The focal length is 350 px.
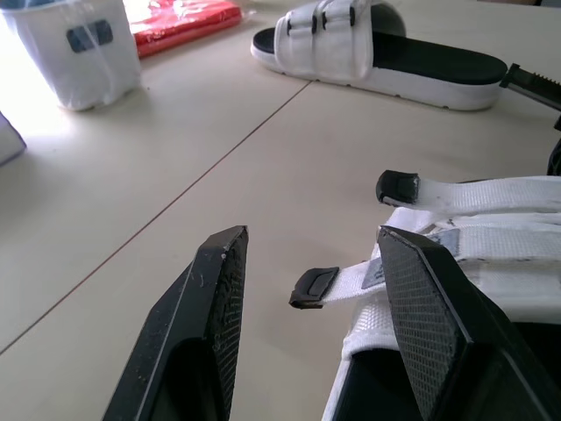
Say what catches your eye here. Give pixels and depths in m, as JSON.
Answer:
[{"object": "white container", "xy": [62, 53], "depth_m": 0.291}]

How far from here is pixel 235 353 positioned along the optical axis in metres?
0.076

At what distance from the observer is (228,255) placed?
0.251 ft

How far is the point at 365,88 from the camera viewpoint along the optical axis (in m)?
0.340

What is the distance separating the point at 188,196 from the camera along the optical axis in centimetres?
24.4

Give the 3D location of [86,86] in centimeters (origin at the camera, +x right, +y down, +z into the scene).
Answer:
(-18.1, -11.6, 31.7)

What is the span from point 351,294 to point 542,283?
0.057 meters

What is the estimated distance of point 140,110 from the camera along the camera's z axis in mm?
333

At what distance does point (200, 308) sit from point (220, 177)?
0.659 feet

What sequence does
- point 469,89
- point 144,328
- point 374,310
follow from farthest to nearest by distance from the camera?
point 469,89
point 374,310
point 144,328

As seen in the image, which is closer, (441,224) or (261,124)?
(441,224)

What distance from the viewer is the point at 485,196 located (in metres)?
0.130

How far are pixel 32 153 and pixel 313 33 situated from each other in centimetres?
27.6

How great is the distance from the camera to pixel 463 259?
0.103m

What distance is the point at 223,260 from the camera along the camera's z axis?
0.241 ft

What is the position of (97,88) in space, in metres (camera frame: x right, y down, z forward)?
(-0.174, -0.117, 0.325)

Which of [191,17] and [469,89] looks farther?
[191,17]
